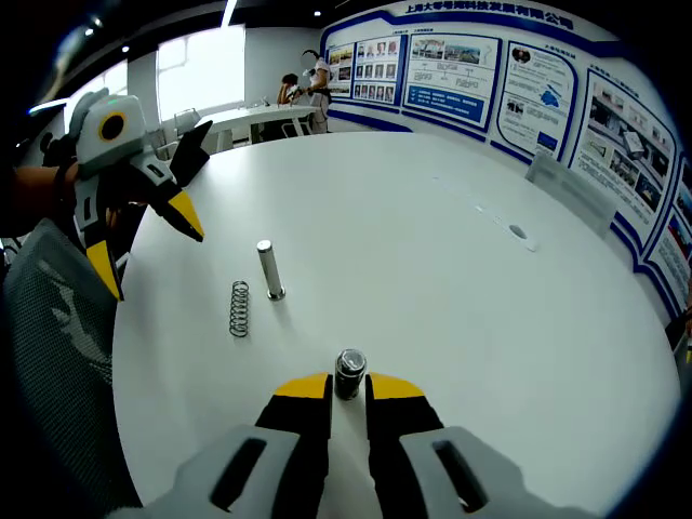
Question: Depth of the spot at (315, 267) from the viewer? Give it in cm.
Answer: 22.8 cm.

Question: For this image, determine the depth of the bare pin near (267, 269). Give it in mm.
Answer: 171 mm.

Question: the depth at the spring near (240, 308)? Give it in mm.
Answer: 184 mm.

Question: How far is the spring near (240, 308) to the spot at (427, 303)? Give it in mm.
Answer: 171 mm.

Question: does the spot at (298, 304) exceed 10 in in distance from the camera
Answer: Nope.

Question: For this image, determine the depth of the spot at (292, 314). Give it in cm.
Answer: 18.6 cm.

